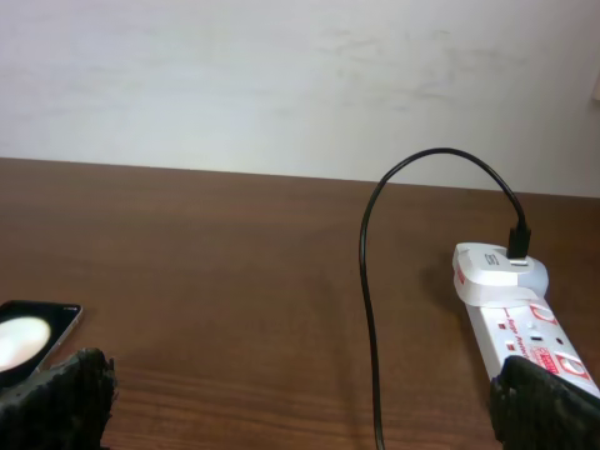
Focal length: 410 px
Distance of the spot at (516, 95) relative to the spot at (410, 75) (inches)? Tell me briefly.
Around 5.8 inches, point to point.
From the camera's viewpoint, is the spot at (516, 136) closer in than the spot at (474, 249)? Write 1 for yes and 0 for no.
0
Is the spot at (388, 196) or the spot at (105, 406) the nearer one? Tell me briefly.
The spot at (105, 406), it seems.
Report the depth value at the spot at (429, 141). [inches] Tell me briefly.
Approximately 22.9 inches.
How far is it from the spot at (388, 196) over to the spot at (105, 406) (inches)? Tell me briefly.
Close to 20.4 inches.
How far from the camera would you say the spot at (516, 95) is (inches)? Tell me briefly.
21.2 inches from the camera.
Kindly provide the distance between the spot at (474, 249) and the spot at (516, 136). [inches] Tell me briefly.
11.8 inches
